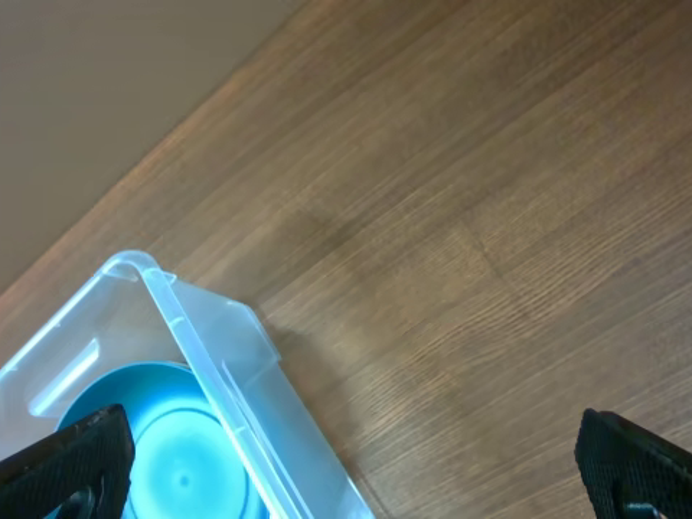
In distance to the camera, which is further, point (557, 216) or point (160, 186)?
point (160, 186)

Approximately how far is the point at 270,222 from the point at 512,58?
25.8 centimetres

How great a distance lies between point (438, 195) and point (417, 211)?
0.073ft

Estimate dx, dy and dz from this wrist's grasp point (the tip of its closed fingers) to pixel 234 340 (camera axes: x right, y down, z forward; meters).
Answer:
(-0.088, 0.027, 0.264)

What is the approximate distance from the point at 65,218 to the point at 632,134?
22.45 inches

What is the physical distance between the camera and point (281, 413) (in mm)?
349

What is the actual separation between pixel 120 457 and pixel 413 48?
418 millimetres

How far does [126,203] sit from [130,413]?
0.780 ft

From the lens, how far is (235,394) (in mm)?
285

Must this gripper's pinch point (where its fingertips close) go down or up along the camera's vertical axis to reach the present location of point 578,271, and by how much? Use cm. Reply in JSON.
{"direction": "up", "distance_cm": 2.6}

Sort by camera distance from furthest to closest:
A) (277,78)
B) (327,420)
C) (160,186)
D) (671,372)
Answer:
(160,186)
(277,78)
(327,420)
(671,372)

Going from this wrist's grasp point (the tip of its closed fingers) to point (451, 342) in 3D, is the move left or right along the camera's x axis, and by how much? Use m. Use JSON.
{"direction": "right", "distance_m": 0.078}

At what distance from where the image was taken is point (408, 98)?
1.362 ft

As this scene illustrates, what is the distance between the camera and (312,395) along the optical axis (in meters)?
0.396

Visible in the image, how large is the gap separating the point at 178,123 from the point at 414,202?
286 millimetres

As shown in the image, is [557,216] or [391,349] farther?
[391,349]

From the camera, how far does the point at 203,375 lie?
0.279 meters

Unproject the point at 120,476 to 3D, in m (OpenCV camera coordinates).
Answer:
(-0.044, 0.042, 0.092)

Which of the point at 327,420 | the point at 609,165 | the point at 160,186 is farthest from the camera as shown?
the point at 160,186

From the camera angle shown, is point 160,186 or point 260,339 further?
point 160,186

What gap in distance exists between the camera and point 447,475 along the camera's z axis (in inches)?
13.47

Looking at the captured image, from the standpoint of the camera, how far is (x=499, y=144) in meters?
0.375

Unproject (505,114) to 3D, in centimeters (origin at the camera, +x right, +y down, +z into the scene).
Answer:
(13.1, -11.9, 37.8)

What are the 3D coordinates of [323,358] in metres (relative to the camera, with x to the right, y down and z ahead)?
(-0.018, 0.084, 0.398)

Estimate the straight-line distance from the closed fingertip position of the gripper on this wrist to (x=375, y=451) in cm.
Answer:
29.6

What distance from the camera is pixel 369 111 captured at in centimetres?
42.8

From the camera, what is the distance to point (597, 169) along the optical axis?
34.2cm
